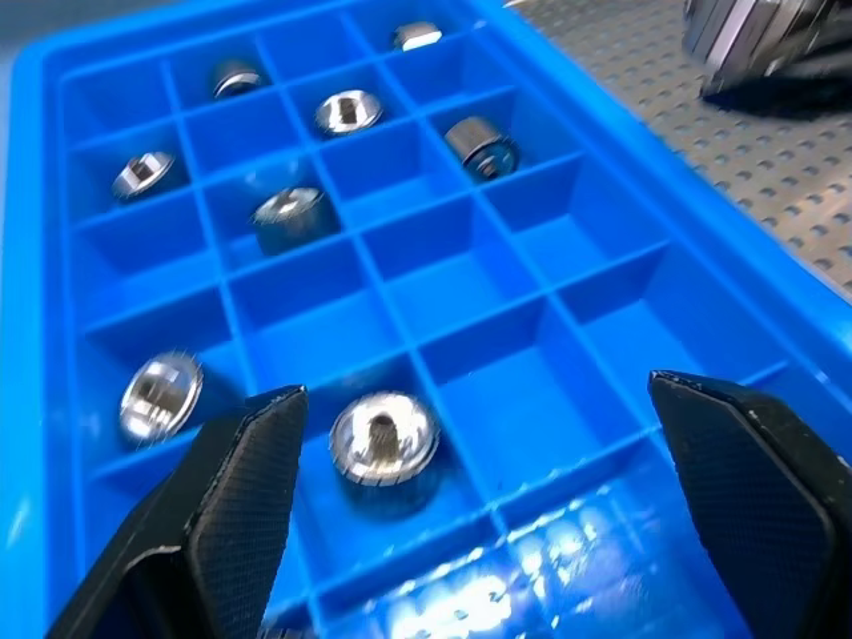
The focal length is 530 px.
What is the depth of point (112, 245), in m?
0.216
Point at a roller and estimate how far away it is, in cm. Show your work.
Location: (385, 438)
Edges: (384, 393), (384, 515)
Span in the image = 515 - 393 = 122 px
Actual span ≈ 3.8 cm
Distance from the camera = focal length × actual span / span in the image = 530 × 3.8 / 122 = 16.5 cm
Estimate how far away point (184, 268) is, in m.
0.234
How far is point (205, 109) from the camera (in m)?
0.244
